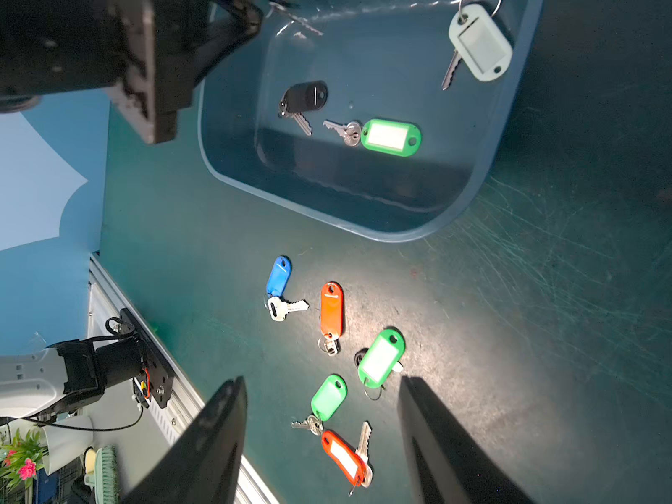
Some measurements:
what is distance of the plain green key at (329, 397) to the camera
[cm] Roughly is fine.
27
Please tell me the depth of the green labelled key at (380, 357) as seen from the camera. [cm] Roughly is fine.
23
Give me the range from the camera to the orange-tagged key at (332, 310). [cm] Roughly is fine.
26
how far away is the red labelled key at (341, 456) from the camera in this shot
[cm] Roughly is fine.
27
